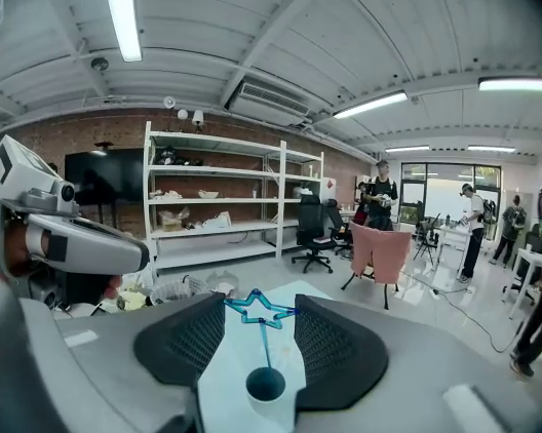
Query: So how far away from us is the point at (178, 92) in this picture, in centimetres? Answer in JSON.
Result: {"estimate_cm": 207}
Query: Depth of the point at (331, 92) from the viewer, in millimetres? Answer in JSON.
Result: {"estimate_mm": 2208}
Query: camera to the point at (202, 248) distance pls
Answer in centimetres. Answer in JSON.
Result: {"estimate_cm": 249}
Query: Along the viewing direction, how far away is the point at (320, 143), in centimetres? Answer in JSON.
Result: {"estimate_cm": 390}
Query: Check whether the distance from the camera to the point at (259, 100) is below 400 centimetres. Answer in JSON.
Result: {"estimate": true}
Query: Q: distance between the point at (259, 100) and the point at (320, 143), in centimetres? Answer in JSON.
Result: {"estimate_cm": 233}
